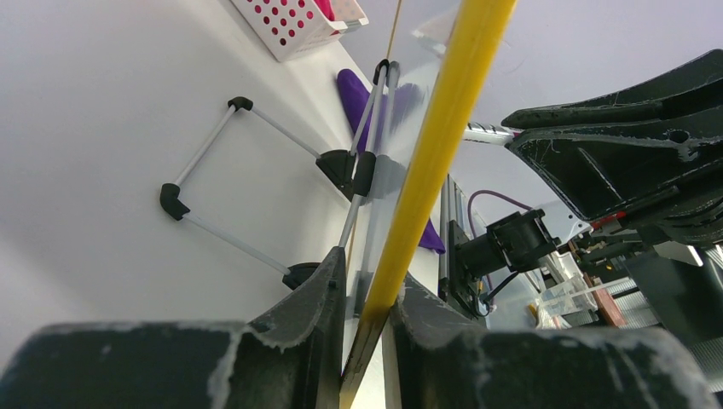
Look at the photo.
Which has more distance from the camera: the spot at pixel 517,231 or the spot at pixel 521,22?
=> The spot at pixel 521,22 is the more distant one.
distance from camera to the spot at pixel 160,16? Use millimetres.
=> 322 mm from the camera.
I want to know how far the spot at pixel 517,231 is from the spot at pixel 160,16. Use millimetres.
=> About 505 mm apart.
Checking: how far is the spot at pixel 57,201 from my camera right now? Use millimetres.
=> The camera is 187 mm from the spot at pixel 57,201.
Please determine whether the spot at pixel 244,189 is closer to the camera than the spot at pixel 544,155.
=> No
